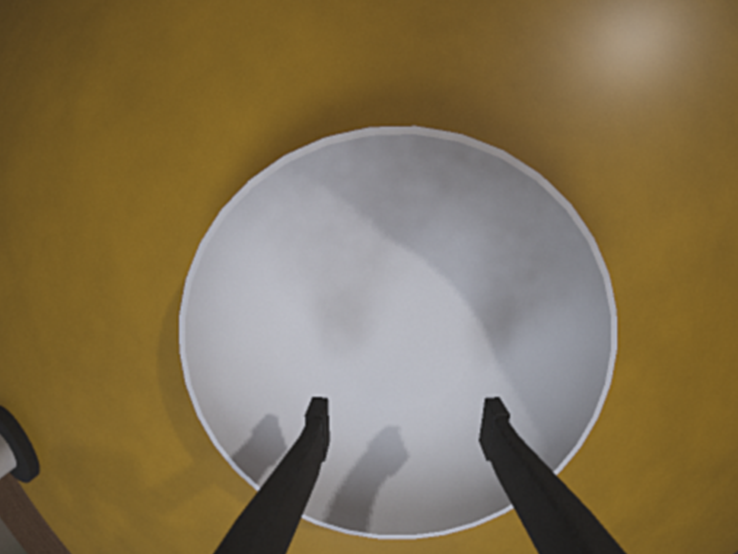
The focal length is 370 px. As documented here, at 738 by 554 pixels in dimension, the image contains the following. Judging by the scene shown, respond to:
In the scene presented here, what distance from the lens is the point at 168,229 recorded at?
188 mm

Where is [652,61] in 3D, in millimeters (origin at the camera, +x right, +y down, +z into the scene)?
(169, -128, 148)

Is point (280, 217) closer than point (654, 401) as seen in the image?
Yes

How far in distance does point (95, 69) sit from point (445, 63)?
0.228 metres

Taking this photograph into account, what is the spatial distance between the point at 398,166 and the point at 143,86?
0.551ft

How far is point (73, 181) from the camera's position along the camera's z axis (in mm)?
189

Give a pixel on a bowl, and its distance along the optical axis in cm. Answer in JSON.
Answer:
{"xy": [397, 324], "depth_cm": 18.1}

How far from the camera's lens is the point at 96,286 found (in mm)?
199

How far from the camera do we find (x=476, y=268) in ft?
0.566

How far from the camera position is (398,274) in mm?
177

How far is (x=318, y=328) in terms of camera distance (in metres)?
0.185

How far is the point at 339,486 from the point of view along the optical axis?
0.176 m

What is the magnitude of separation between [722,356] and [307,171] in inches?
11.49

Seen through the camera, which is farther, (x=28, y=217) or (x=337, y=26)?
(x=28, y=217)

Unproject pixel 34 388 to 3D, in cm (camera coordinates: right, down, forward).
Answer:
(-30.1, 10.0, 22.5)

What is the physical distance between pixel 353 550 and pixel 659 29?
1.337 ft

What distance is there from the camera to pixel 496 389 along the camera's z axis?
0.587 ft

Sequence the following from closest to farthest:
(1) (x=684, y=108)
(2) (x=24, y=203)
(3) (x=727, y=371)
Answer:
1. (1) (x=684, y=108)
2. (3) (x=727, y=371)
3. (2) (x=24, y=203)
